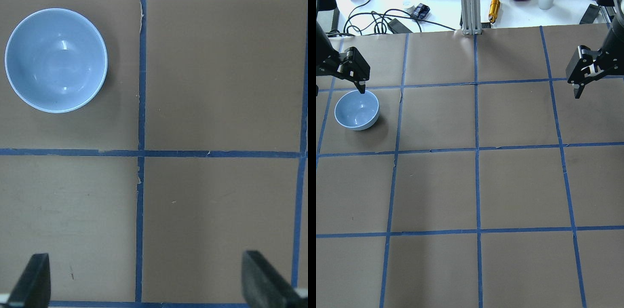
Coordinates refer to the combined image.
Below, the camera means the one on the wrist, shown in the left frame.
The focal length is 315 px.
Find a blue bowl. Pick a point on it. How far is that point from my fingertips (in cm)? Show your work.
Where the fingertips would meet: pixel (143, 259), depth ≈ 16.0 cm
Blue bowl: pixel (56, 59), depth ≈ 45.6 cm
Forward = object depth − fingertip depth = 45.6 − 16.0 = 29.6 cm
Right of the fingertips ≈ -10.4 cm
Down from the fingertips ≈ -18.4 cm
Distance = √(forward² + right² + down²) = √(29.6² + (-10.4)² + (-18.4)²) = 36.4 cm
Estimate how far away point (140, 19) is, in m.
0.460
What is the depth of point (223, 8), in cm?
45.6
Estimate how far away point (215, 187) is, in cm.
47.6
